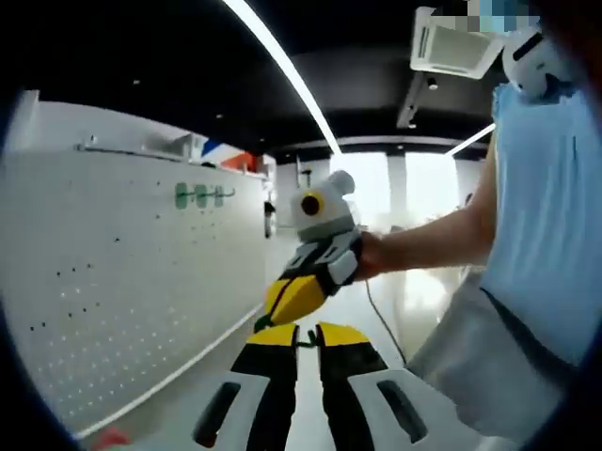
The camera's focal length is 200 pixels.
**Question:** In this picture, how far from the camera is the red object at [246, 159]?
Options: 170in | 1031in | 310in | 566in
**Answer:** 170in

